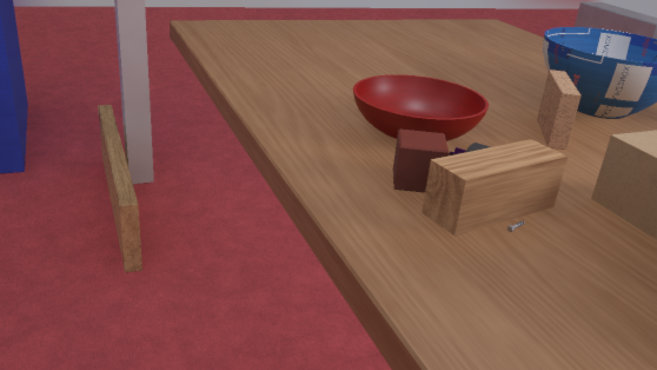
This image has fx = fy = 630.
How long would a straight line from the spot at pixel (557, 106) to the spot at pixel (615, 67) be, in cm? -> 10.0
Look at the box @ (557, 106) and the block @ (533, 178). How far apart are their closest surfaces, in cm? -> 11.6
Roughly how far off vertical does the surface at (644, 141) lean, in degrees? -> 90
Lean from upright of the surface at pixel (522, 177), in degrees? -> 0
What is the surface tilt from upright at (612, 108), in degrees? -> 45
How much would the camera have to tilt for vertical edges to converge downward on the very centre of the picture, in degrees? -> 64
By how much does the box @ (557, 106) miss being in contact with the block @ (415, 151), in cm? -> 15.5
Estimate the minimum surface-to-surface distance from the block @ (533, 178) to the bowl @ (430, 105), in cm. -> 7.2
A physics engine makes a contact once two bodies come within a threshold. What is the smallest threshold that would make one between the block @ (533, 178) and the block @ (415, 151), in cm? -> 1.8
